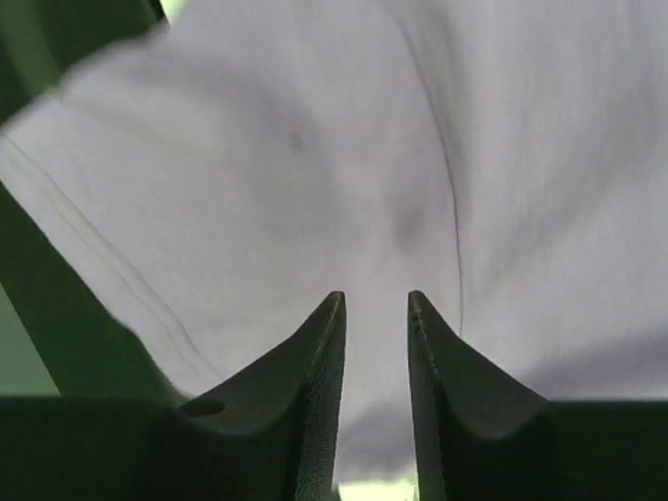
What's the distance to the point at column 511, row 281 from the camera position? [metres] Just the number.
0.195
From the camera, how far is the point at column 3, row 203? [metres] Just the number.
0.241
Camera-to-point at column 190, row 184 range? [metres] Just the number.
0.213
